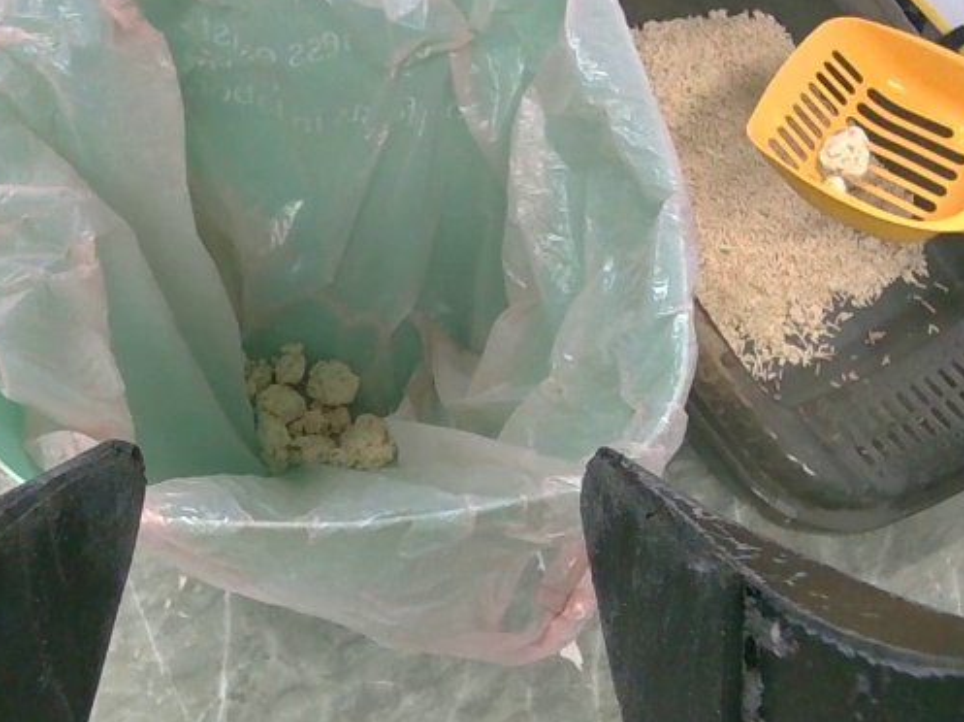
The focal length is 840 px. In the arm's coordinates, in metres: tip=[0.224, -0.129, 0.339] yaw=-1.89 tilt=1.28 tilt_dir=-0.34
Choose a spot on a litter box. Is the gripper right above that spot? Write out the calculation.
Litter box: pixel (887, 426)
Where the gripper would land: (345, 531)
Error right in the image ≈ 0.283 m
Error up in the image ≈ 0.094 m
Image right, in the arm's axes = (cos(yaw), sin(yaw)) = (cos(-1.89), sin(-1.89)) = (-0.314, -0.949)
Image up, in the arm's axes = (-sin(yaw), cos(yaw)) = (0.949, -0.314)
Move = error right × image right + error up × image up = 0.283 × (-0.314, -0.949) + 0.094 × (0.949, -0.314) = (0.000, -0.298) m
Target = tip + move = (0.224, -0.129) + (0.000, -0.298) = (0.224, -0.427) m
Length of the move = √(0.000² + (-0.298)²) = 0.298 m
Lined up (within 0.02 m)? 0.298 ≥ 0.02, so no
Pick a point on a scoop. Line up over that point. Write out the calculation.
Scoop: pixel (951, 125)
Where the gripper would land: (345, 531)
Error right in the image ≈ 0.285 m
Error up in the image ≈ 0.216 m
Image right, in the arm's axes = (cos(yaw), sin(yaw)) = (cos(-1.89), sin(-1.89)) = (-0.314, -0.949)
Image up, in the arm's axes = (-sin(yaw), cos(yaw)) = (0.949, -0.314)
Move = error right × image right + error up × image up = 0.285 × (-0.314, -0.949) + 0.216 × (0.949, -0.314) = (0.115, -0.338) m
Target = tip + move = (0.224, -0.129) + (0.115, -0.338) = (0.339, -0.467) m
Length of the move = √(0.115² + (-0.338)²) = 0.357 m
Lined up before the move (within 0.02 m)? 0.357 ≥ 0.02, so no
